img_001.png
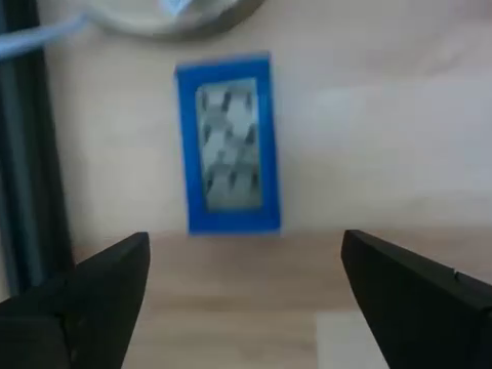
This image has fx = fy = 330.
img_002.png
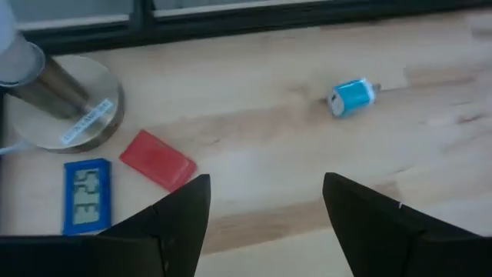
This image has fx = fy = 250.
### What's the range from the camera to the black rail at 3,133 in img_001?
5 inches.

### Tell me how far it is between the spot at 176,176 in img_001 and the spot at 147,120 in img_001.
1 inch.

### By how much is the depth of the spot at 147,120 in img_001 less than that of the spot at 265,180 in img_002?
4 inches.

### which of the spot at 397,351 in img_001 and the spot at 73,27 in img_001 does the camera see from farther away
The spot at 73,27 in img_001.

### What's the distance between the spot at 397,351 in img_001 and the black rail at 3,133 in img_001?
7 inches.

